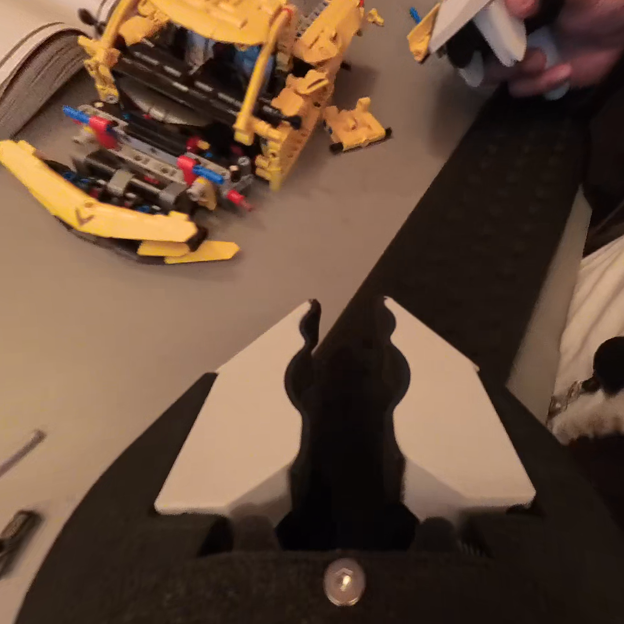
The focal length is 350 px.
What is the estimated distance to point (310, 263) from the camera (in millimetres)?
229

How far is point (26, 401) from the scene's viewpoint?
0.17 metres

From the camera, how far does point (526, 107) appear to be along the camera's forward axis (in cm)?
30.4

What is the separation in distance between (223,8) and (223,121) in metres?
0.06

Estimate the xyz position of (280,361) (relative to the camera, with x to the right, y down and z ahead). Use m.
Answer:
(-0.008, 0.014, 0.099)

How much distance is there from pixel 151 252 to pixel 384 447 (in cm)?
15.7

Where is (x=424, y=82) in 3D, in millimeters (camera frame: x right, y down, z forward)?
(107, -209, 330)

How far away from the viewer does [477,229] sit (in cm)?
23.0

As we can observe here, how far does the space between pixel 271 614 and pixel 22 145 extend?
22.9cm

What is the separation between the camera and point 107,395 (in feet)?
0.59

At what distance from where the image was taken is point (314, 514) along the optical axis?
146 mm

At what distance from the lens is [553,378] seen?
0.21 m

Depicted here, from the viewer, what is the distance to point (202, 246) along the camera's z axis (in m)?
0.21

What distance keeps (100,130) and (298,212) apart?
112 millimetres

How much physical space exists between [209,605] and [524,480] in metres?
0.06

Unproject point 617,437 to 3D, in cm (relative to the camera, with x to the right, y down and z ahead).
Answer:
(15.0, 6.2, 15.3)

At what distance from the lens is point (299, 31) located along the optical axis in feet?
0.84
